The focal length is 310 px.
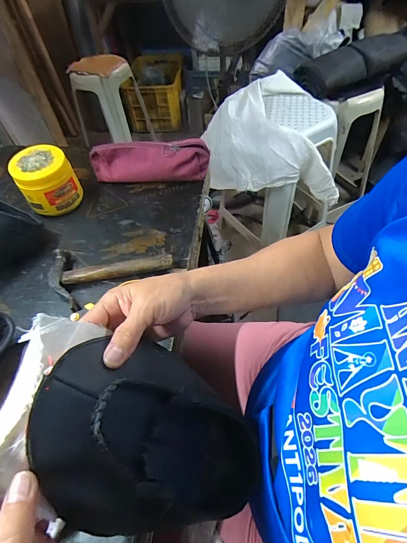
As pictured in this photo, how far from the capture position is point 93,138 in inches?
86.19

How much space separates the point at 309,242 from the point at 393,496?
0.263m

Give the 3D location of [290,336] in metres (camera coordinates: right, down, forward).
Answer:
(0.144, 0.107, 0.504)

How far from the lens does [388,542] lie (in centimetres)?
16.5

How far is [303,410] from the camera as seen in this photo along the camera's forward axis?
0.251 meters

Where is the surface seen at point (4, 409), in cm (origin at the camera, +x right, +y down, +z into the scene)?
(-13.2, 9.2, 20.7)

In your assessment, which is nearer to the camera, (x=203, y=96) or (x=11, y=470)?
(x=11, y=470)

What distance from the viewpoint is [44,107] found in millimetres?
1323

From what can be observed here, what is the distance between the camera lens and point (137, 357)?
289 mm

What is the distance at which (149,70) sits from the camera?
6.599ft

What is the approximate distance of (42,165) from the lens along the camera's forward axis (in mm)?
524

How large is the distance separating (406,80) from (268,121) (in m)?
0.695

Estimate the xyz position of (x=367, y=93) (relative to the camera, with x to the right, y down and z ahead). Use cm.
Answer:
(57.8, -62.5, 107.4)

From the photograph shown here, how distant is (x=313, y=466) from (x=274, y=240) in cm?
102.3

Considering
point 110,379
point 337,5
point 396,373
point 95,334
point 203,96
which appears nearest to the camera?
point 396,373

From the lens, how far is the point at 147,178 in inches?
23.55

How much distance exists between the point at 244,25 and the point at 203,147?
757mm

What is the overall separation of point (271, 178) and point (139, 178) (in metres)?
0.521

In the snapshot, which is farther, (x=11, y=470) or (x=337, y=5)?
(x=337, y=5)

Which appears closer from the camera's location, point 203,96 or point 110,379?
point 110,379

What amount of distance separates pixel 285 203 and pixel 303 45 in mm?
683

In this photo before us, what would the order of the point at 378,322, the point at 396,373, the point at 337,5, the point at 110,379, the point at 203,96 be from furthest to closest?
the point at 203,96 → the point at 337,5 → the point at 110,379 → the point at 378,322 → the point at 396,373

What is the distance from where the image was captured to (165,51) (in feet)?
6.751
